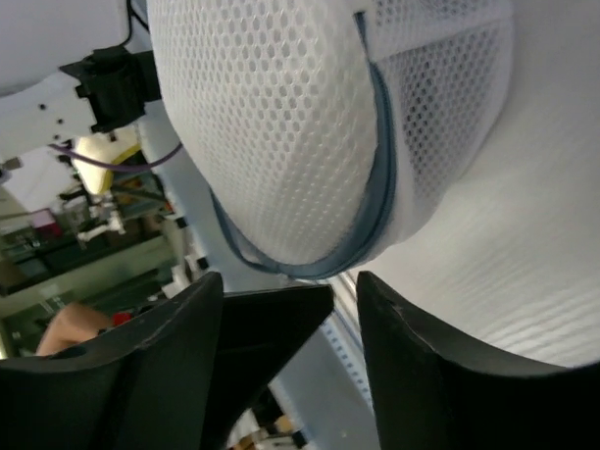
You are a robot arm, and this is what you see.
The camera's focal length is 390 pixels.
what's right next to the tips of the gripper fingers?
the trimmed edge of the white mesh item
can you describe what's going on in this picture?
two black gripper fingers are right at the edge of a white mesh fabric item with grey-blue trim, over a pale, smooth surface. the background is blurry and cluttered, with part of a white and black robot arm, something yellow and what looks like a bit of someone's arm.
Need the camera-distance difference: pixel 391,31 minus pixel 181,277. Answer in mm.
-1003 millimetres
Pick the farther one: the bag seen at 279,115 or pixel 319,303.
pixel 319,303
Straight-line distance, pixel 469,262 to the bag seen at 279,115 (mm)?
172 millimetres
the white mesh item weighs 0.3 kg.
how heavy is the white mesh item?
the white mesh item weighs 0.3 kg.
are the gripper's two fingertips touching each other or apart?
slightly apart
